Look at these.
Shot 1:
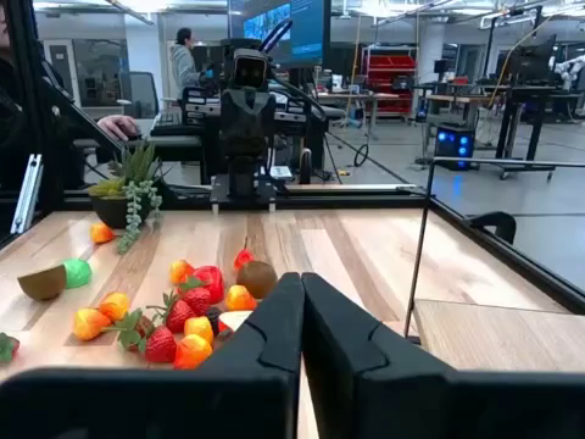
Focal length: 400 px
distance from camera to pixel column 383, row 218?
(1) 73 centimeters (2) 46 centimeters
1
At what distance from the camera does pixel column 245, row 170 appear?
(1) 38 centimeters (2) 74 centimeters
2
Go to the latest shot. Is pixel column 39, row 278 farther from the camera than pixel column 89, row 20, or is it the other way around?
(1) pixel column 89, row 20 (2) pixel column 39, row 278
1
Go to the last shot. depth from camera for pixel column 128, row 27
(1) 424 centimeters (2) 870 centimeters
1
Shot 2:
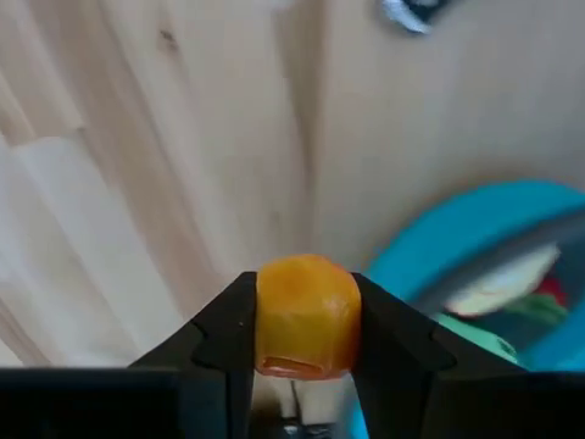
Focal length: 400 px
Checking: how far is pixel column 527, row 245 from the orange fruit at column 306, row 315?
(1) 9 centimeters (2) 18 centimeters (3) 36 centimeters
1
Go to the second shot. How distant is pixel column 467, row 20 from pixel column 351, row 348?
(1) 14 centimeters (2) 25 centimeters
1
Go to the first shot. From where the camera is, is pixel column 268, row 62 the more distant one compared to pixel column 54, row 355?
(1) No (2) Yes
2
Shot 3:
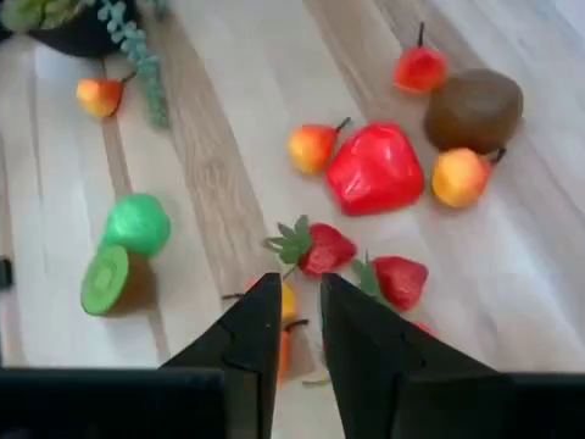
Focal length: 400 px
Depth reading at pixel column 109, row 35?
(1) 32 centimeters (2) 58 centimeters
1
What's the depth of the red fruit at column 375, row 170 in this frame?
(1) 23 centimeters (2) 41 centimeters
1
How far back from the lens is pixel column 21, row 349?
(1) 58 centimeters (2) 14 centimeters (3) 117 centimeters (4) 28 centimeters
4
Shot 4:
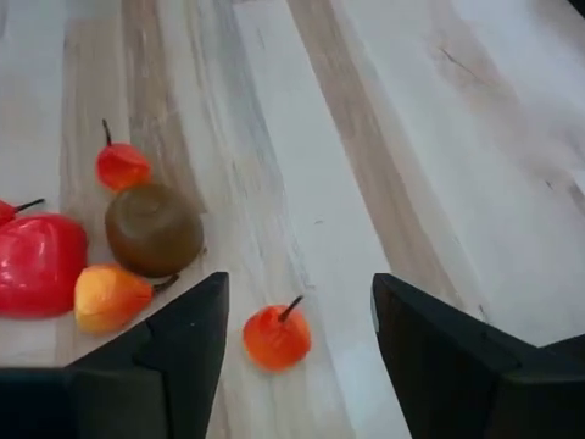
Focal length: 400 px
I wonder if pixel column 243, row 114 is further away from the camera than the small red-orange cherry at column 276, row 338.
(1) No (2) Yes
2
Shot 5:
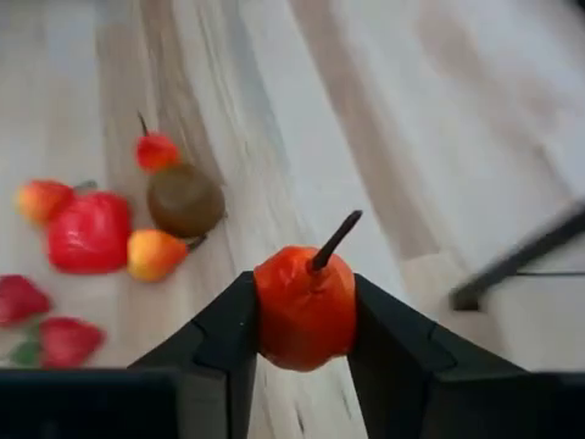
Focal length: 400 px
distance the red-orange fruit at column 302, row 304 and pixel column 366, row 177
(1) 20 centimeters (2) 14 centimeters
1
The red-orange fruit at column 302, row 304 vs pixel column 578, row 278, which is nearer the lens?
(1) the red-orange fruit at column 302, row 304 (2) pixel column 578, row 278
1
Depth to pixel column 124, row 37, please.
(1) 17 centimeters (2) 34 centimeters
2
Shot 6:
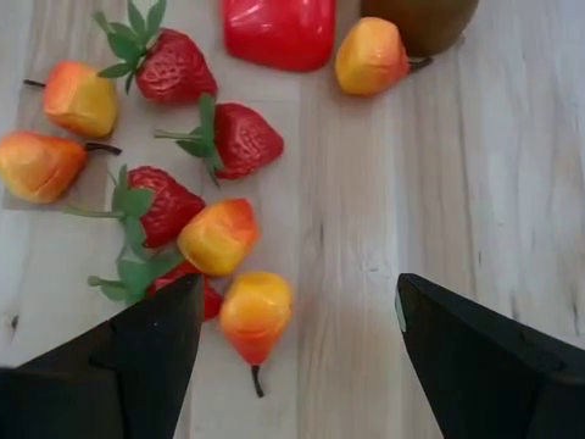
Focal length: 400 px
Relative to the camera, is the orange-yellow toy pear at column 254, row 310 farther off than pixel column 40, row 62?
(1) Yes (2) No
2
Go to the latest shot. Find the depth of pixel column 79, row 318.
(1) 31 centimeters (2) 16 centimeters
2
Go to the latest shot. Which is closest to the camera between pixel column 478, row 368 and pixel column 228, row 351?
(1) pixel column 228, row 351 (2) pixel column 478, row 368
2
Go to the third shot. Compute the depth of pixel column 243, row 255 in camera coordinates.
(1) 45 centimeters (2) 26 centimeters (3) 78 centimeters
2
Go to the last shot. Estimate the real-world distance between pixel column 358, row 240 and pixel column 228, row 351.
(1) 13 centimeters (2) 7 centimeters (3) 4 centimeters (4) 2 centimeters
2
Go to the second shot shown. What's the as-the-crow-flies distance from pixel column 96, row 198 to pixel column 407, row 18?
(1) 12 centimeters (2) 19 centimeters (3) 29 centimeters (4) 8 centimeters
2
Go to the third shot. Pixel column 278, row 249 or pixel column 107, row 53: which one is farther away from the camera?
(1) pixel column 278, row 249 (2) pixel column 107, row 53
2
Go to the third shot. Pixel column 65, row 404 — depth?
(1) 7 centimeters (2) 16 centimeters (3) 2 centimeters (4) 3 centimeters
4
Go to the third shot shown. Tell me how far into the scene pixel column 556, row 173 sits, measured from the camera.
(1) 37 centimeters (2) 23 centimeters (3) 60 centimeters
2
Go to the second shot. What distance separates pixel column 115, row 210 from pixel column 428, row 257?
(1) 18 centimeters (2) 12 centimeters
1
